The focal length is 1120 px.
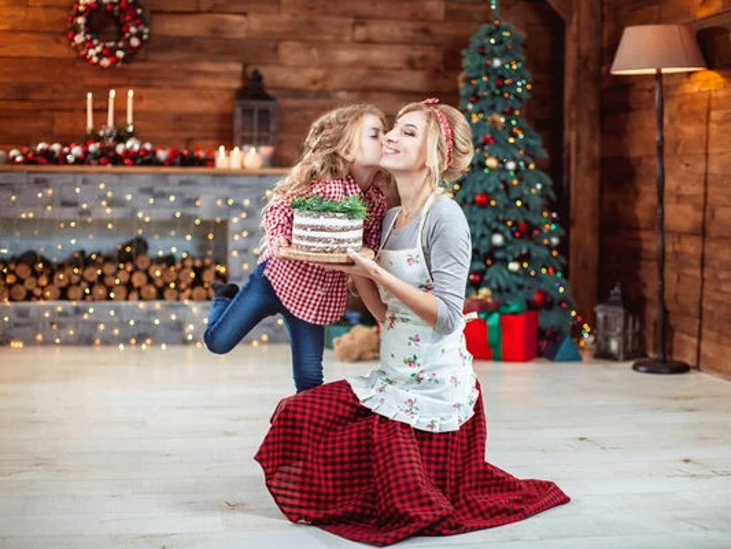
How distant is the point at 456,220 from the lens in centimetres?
326

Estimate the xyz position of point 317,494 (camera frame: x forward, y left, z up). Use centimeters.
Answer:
(328, 14, -65)

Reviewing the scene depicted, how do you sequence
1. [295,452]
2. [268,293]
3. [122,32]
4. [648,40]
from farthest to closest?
[122,32] → [648,40] → [268,293] → [295,452]

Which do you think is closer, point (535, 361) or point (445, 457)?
point (445, 457)

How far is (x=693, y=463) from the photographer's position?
4.00 metres

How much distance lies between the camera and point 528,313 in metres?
6.16

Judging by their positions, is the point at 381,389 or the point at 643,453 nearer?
the point at 381,389

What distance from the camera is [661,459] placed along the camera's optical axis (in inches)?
160

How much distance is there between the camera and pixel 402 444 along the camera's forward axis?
10.5 ft

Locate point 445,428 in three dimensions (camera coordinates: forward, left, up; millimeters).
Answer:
(3291, -235, -455)

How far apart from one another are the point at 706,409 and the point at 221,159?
3.11 m

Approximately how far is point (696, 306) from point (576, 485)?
2421 mm

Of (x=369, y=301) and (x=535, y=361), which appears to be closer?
(x=369, y=301)

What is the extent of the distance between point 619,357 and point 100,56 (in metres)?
3.50

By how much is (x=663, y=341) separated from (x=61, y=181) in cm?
346

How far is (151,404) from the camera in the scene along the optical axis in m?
4.87

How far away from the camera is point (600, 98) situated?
691 cm

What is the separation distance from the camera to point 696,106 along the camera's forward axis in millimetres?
5795

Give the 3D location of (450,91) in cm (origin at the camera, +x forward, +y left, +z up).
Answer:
(716, -55, 118)

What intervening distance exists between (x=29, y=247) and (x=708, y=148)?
12.9ft

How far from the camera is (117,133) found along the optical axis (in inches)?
256

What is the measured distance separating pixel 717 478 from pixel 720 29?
2.67 metres

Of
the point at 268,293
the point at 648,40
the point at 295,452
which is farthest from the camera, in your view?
the point at 648,40
